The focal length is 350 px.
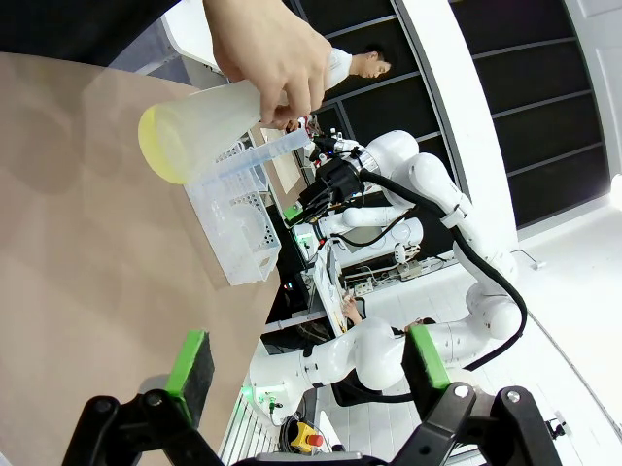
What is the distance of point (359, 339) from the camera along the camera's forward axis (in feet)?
2.88

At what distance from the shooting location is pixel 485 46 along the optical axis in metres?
3.64

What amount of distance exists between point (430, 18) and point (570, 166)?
2876 mm

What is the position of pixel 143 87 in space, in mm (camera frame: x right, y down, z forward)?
(-311, -285, 568)

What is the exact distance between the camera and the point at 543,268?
358.2 centimetres

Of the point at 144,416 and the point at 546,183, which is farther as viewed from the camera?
the point at 546,183

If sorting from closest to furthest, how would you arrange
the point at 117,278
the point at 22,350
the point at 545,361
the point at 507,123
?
the point at 22,350, the point at 117,278, the point at 545,361, the point at 507,123

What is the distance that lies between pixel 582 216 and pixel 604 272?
1548mm

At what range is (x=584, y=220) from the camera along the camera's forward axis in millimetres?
3957

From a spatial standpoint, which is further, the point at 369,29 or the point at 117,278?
the point at 369,29

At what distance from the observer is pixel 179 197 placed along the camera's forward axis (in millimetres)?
596

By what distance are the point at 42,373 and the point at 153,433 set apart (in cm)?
24.3

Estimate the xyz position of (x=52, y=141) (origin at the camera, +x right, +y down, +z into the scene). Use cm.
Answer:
(-29.8, -11.4, 32.1)

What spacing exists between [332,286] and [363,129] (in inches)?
108.04

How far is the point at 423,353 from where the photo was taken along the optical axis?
0.12 m

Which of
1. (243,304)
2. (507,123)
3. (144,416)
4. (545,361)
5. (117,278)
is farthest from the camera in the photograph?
(507,123)

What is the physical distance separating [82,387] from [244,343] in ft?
1.32

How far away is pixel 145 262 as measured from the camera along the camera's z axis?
44.5 cm

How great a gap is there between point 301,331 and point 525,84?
13.807ft

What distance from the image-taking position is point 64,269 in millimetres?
301

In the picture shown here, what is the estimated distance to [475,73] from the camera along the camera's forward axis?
3.75 meters

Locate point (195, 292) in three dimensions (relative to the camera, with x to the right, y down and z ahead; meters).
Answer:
(-0.185, 0.087, 0.552)

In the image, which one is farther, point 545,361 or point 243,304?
point 545,361
